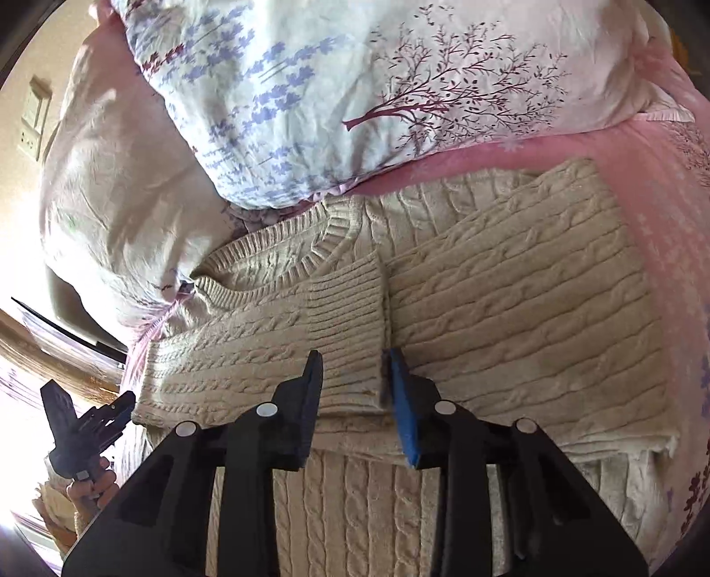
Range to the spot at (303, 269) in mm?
Approx. 202 mm

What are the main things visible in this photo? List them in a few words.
Sweater, pillows, bed sheet, black grippers, hand

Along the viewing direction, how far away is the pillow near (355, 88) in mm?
Approx. 122 mm

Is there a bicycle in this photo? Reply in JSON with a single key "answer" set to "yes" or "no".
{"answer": "no"}

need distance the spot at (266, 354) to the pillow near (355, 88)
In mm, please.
Approx. 176 mm

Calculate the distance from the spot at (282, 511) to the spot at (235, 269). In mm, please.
Approx. 229 mm

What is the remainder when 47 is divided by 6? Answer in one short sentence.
The remainder is 5.

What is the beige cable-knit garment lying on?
A pink patterned sheet

